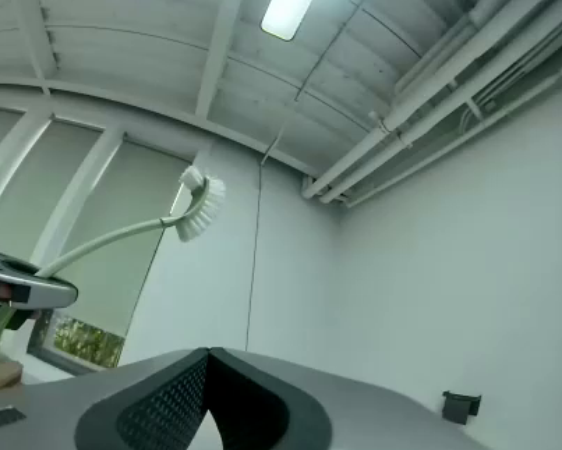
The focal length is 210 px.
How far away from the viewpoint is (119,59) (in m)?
1.105

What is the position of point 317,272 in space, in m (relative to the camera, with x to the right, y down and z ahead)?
(0.317, 0.397, 1.822)

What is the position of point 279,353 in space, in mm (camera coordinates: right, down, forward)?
(32, 930, 1412)

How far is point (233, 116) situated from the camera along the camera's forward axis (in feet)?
5.533

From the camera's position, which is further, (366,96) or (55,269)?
(366,96)

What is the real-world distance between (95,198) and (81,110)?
0.868 meters

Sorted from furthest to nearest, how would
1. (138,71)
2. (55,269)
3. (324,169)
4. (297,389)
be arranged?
(324,169) > (138,71) > (55,269) > (297,389)

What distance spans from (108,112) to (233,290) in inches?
72.96

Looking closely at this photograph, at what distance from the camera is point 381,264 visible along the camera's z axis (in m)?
1.612

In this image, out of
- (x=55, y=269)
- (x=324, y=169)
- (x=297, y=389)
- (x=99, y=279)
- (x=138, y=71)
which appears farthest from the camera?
(x=324, y=169)

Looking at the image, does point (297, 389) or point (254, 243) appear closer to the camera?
point (297, 389)

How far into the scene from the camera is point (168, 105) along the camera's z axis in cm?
140.0

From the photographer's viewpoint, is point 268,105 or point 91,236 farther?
point 268,105

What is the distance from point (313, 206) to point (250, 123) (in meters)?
0.942

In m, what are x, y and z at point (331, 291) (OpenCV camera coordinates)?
(0.452, 0.569, 1.833)

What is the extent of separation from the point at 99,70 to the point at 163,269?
178.3cm

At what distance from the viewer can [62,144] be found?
1.130 m

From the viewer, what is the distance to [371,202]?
1927 mm

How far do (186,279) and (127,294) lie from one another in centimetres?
43.3

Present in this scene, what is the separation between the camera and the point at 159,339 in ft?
3.382

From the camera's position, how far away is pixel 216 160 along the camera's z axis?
5.588 feet

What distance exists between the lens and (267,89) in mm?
1503

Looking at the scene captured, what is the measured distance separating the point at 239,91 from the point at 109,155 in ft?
3.895
